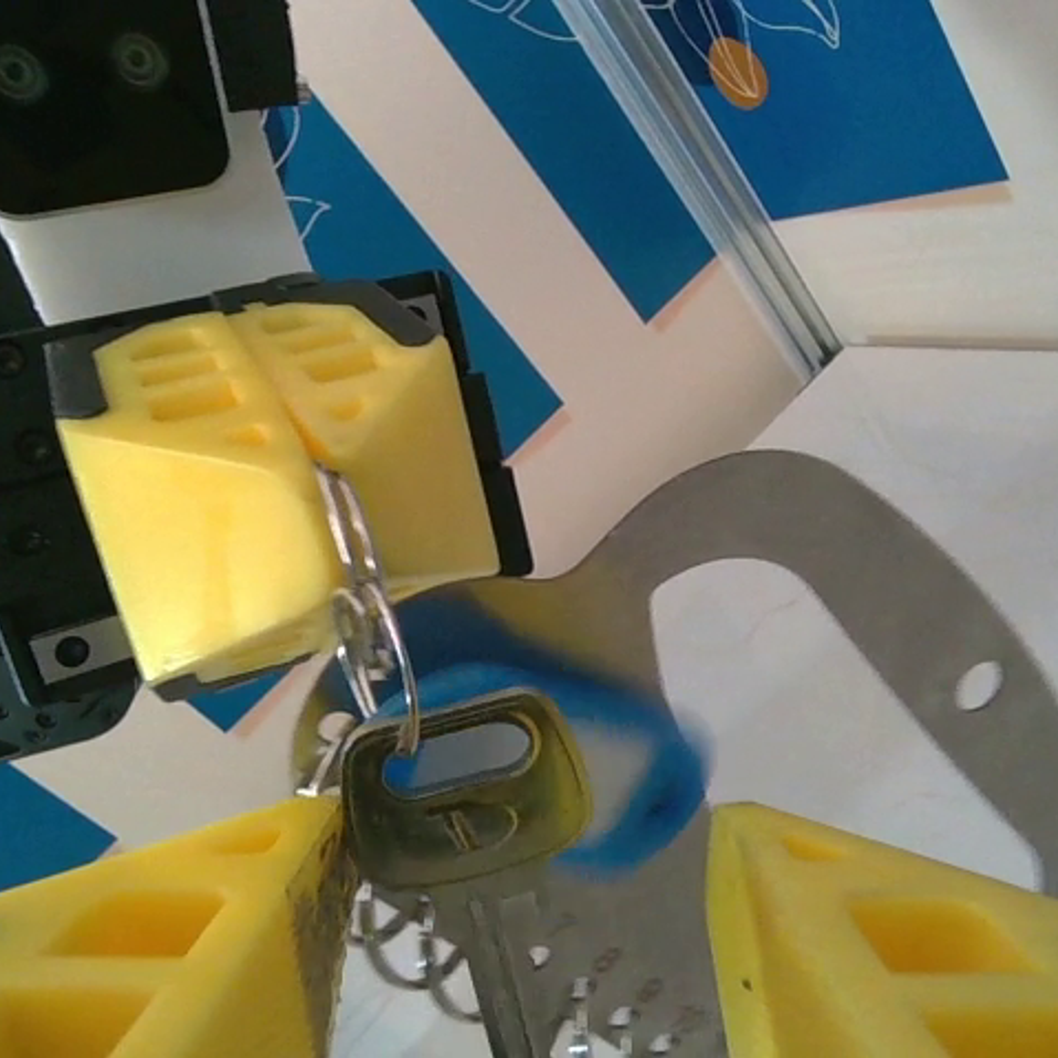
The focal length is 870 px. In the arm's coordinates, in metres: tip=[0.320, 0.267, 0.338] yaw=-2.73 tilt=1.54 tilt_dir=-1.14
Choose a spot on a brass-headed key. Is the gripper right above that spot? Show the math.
Brass-headed key: at (460, 774)
Spot straight below the gripper: (531, 840)
Gap right in the picture ≈ -0.002 m
Gap up in the picture ≈ 0.003 m
Picture right, in the arm's axes = (cos(yaw), sin(yaw)) = (cos(-2.73), sin(-2.73)) = (-0.916, -0.400)
Picture up, in the arm's axes = (-sin(yaw), cos(yaw)) = (0.400, -0.916)
Move = gap right * picture right + gap up * picture up = -0.002 * (-0.916, -0.400) + 0.003 * (0.400, -0.916) = (0.003, -0.002) m
New position = tip + move = (0.320, 0.267) + (0.003, -0.002) = (0.323, 0.265) m
Length of the move = sqrt(0.003^2 + (-0.002)^2) = 0.004 m
Lined up (within 0.02 m)? 0.004 < 0.02, so yes
